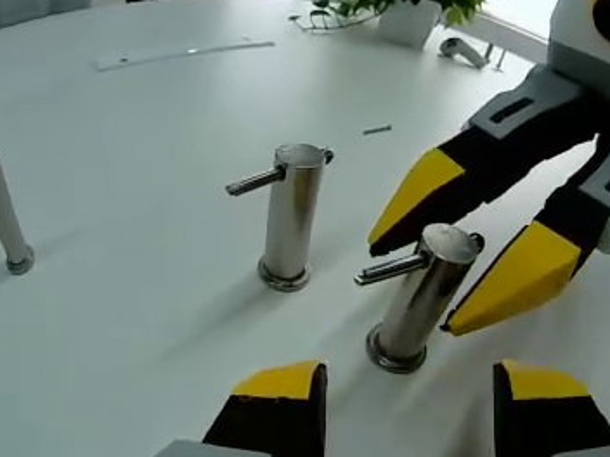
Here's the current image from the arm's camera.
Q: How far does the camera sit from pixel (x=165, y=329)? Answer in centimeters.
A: Approximately 14.3 centimeters.
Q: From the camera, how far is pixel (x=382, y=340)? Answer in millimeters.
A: About 141 millimeters from the camera.
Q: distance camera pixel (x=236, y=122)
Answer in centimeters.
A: Depth: 29.6 centimeters.
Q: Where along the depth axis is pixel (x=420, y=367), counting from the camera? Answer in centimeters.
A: The camera is 14.3 centimeters from pixel (x=420, y=367).
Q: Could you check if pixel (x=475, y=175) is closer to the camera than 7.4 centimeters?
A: No.
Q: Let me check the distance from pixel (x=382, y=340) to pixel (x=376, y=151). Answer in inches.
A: Looks like 7.4 inches.
